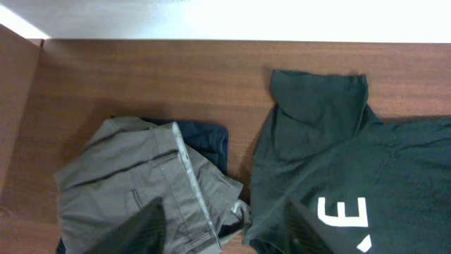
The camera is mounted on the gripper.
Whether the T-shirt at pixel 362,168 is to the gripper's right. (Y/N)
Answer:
Y.
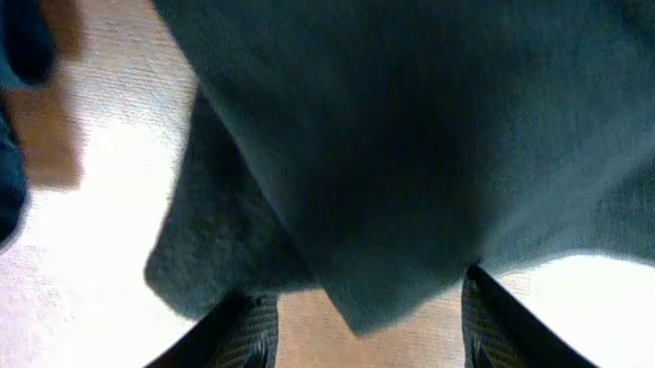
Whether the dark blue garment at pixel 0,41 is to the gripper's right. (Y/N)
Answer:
N.
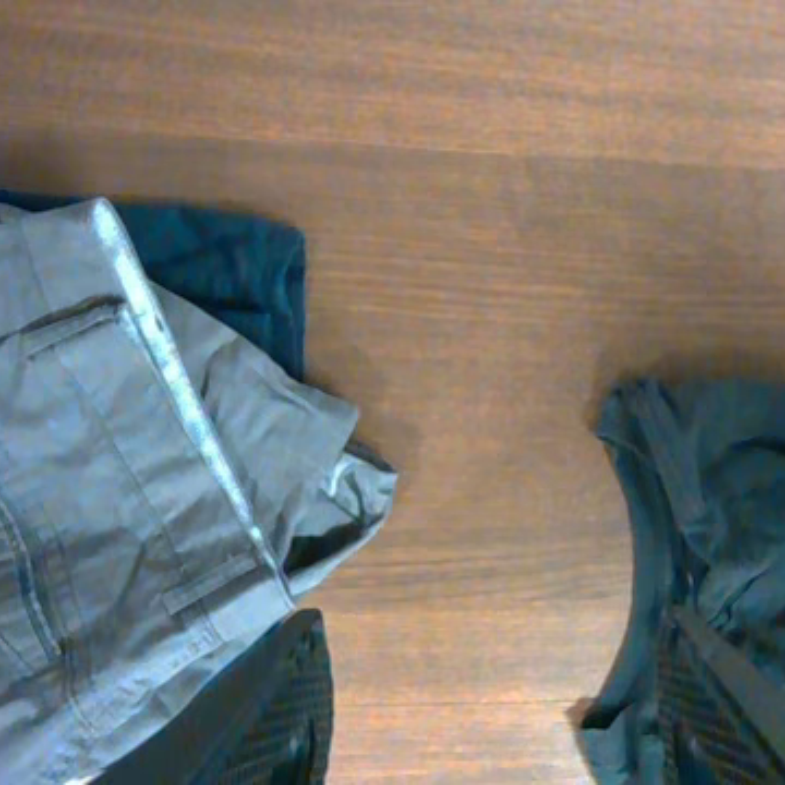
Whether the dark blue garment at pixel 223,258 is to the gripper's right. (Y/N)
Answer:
N.
